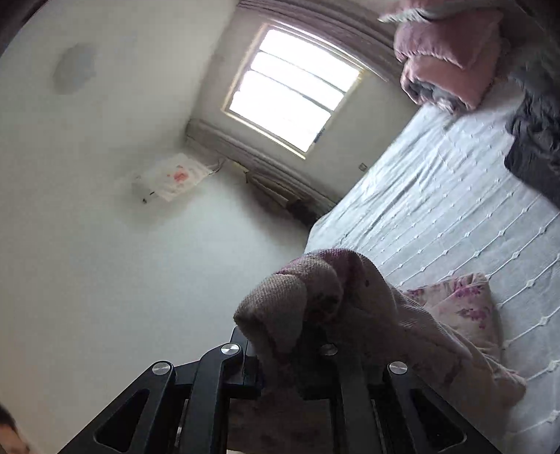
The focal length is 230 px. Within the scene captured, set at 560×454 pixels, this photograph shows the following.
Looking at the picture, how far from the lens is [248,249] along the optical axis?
242.0 centimetres

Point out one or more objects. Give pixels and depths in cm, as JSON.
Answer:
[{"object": "grey bedspread", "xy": [463, 217], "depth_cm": 44.0}]

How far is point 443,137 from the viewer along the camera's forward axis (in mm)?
735

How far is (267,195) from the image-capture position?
9.368ft

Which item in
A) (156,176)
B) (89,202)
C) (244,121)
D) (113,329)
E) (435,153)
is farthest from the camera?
(244,121)

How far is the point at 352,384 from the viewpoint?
5.7cm

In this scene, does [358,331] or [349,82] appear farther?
[349,82]

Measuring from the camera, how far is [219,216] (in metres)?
2.52

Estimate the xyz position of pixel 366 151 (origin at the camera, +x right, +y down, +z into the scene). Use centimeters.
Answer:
(107.2, -96.7, 259.4)

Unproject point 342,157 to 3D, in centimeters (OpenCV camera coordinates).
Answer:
(79.6, -90.1, 275.5)

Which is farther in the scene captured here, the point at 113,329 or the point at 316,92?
the point at 316,92

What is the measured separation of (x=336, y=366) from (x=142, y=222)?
2.33 meters

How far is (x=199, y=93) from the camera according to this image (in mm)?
2738

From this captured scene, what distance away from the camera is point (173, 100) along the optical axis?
234.0 centimetres

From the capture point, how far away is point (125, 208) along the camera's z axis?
76.04 inches

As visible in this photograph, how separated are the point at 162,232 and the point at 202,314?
897 mm

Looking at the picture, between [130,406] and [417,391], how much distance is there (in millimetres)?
96

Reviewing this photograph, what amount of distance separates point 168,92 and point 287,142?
173.5 cm
